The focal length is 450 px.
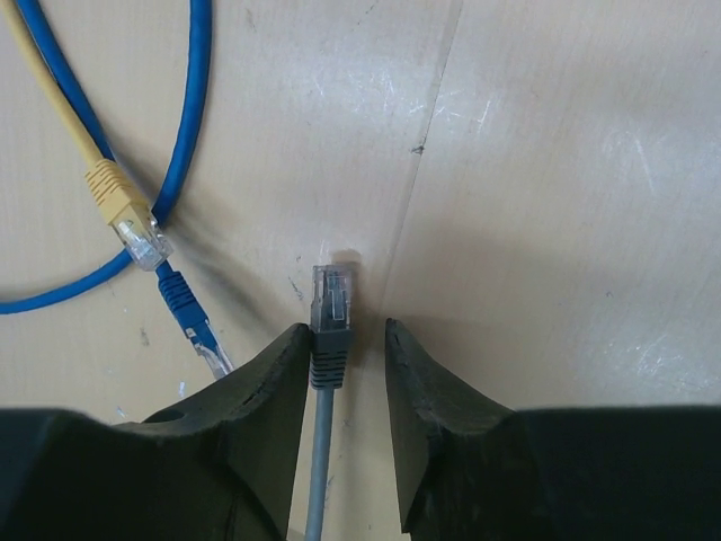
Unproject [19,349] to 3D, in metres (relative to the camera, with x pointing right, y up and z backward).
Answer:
(-0.185, -0.041, -0.238)

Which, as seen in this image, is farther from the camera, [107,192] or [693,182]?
[107,192]

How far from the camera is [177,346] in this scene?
0.192m

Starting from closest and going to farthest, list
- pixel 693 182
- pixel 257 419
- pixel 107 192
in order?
pixel 257 419
pixel 693 182
pixel 107 192

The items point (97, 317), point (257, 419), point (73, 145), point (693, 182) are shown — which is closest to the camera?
point (257, 419)

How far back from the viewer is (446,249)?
5.35 inches

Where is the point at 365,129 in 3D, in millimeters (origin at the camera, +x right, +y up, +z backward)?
(1, 43, -133)

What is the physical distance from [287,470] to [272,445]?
0.022 metres

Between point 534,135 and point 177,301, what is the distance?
12.3 centimetres

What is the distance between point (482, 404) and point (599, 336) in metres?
0.067

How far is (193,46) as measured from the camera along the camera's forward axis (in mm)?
140

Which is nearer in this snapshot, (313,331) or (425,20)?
(425,20)

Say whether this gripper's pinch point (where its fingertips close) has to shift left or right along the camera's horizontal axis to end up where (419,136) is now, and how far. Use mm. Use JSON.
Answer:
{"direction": "right", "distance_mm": 22}

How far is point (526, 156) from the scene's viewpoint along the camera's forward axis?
0.120m

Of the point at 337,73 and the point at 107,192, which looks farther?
the point at 107,192

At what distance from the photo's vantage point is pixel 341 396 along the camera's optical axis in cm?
16.8

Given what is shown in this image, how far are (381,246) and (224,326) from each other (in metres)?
0.077

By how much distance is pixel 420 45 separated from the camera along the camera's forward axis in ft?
0.397

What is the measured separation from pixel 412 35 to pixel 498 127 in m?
0.034

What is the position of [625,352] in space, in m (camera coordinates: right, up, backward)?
(0.075, -0.022, -0.126)

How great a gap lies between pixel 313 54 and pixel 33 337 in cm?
21.0

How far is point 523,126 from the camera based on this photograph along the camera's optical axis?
11.8 centimetres

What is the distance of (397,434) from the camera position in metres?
0.103

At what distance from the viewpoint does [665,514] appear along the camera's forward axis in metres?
0.029

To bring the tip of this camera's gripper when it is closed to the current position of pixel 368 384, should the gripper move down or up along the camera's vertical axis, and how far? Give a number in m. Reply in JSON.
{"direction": "down", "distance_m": 0.021}

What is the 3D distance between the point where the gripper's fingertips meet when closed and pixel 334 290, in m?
0.017

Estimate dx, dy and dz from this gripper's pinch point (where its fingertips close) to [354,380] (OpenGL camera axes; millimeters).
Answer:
(2, -20, -15)
